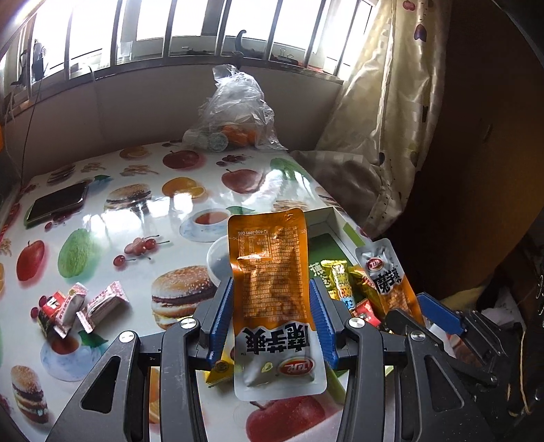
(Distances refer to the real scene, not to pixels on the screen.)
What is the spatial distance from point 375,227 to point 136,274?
2.095ft

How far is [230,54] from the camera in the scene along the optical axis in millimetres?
435

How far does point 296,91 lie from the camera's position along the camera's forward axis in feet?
1.92

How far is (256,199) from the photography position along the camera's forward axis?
1.211 ft

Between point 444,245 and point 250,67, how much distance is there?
979 mm

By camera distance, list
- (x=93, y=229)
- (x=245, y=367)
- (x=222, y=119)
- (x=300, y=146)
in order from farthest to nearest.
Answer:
(x=300, y=146)
(x=222, y=119)
(x=93, y=229)
(x=245, y=367)

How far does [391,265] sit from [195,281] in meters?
0.22

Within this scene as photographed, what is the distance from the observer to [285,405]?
15.4 centimetres

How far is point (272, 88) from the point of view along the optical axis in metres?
0.55

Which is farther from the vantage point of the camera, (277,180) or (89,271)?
(277,180)

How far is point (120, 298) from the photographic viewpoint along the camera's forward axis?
7.25 inches

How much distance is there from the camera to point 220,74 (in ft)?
1.20

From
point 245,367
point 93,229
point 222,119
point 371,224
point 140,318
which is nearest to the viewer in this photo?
point 245,367

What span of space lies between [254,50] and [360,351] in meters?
0.69

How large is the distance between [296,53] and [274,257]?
68.6 centimetres

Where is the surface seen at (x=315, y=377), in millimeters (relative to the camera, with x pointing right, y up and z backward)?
(25, -89, -96)

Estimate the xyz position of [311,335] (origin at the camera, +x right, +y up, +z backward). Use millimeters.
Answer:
(23, -65, -108)

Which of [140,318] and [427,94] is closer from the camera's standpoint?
[140,318]

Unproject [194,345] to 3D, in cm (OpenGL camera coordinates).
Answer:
(-3.0, -4.7, -6.7)

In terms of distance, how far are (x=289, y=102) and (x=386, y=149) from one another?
33.3 cm

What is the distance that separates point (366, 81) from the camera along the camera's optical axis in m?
0.56

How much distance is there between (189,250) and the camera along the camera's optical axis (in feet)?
0.88

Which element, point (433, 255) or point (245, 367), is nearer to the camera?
point (245, 367)
